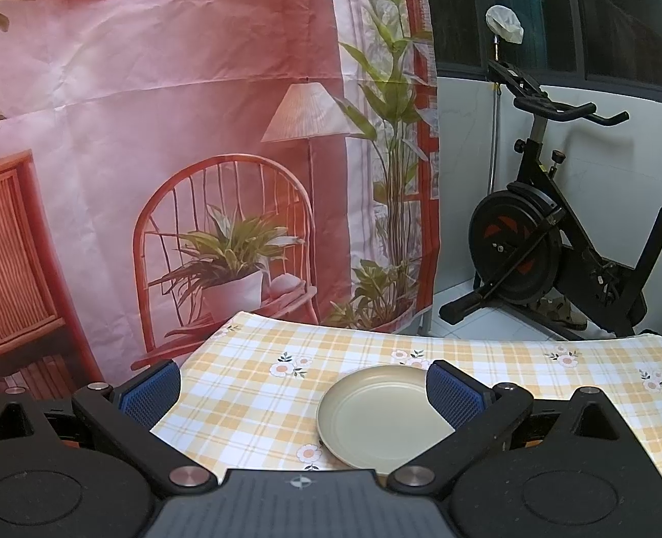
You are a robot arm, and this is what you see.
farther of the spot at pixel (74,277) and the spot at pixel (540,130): spot at pixel (540,130)
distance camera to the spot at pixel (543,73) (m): 1.46
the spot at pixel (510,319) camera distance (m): 1.54
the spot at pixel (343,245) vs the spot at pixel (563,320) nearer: spot at pixel (343,245)
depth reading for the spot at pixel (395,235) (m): 1.08
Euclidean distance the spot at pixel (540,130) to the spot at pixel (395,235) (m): 0.75
